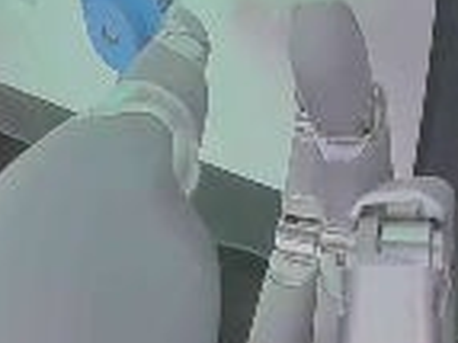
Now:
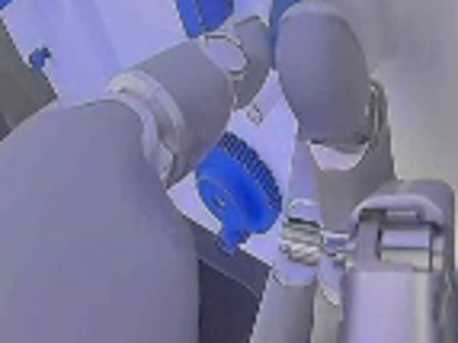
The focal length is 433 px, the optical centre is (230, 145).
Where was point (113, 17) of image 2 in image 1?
out of view
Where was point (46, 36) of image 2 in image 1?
out of view
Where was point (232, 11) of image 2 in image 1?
out of view
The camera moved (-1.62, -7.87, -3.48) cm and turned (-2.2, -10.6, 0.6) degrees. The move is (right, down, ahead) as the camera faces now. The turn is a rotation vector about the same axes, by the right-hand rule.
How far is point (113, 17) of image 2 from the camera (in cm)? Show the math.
Match in image 1: out of view, so can't triangulate
Depth by eye ≈ 23.9 cm
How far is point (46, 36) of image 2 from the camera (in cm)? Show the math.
Match in image 1: out of view, so can't triangulate
Depth by eye ≈ 30.0 cm
